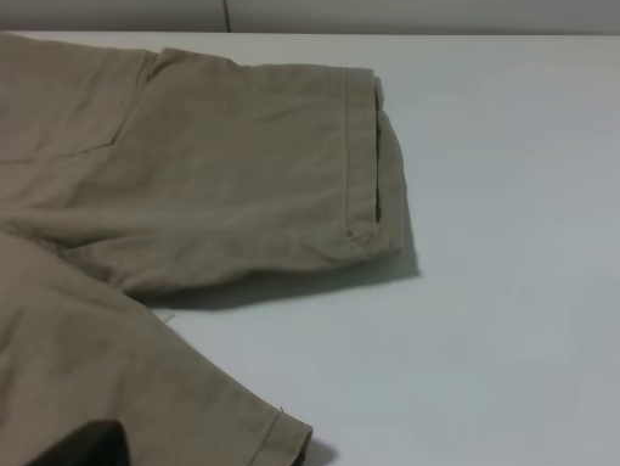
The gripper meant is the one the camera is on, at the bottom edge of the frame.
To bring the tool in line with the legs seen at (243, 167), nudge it left.
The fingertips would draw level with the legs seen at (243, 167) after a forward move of forty-three centimetres.
